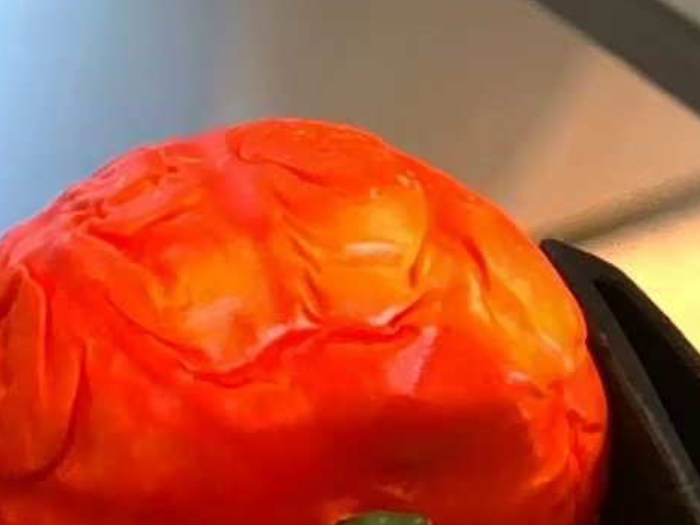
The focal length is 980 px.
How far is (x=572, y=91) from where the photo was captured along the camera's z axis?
1238 millimetres

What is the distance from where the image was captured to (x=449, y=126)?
44.65 inches

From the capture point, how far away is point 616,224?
154.7cm

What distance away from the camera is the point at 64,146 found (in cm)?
73.2

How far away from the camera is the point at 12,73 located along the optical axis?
2.179 ft

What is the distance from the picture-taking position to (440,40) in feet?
3.390

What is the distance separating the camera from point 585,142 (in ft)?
4.366

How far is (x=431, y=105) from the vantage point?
3.571 ft
